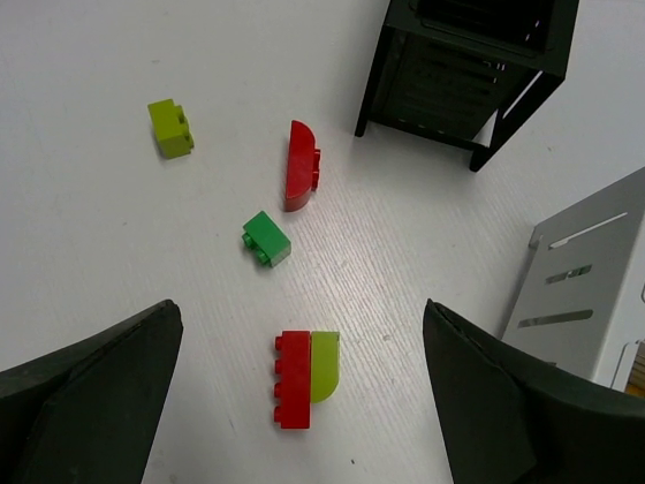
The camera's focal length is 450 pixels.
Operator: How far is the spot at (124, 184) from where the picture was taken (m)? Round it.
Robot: 0.36 m.
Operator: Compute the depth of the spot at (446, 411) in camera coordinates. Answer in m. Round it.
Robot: 0.12 m.
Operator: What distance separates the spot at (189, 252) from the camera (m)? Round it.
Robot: 0.35 m.
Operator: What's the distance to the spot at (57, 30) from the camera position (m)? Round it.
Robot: 0.39 m.
